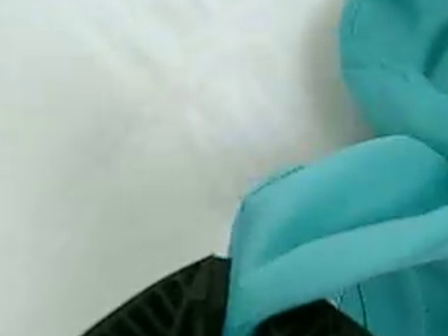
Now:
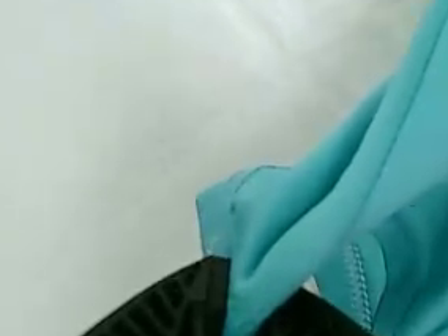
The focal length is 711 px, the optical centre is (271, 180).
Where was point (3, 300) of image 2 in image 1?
out of view
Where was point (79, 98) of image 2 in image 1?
out of view
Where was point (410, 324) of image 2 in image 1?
out of view
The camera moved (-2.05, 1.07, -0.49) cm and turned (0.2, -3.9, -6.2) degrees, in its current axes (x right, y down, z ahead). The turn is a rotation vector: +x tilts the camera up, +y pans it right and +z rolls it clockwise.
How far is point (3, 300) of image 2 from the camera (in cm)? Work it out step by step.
Same point in image 1: out of view, so can't triangulate
Depth by eye: about 34.3 cm
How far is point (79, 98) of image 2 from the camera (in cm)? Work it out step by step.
Same point in image 1: out of view, so can't triangulate
Depth by eye: about 30.4 cm
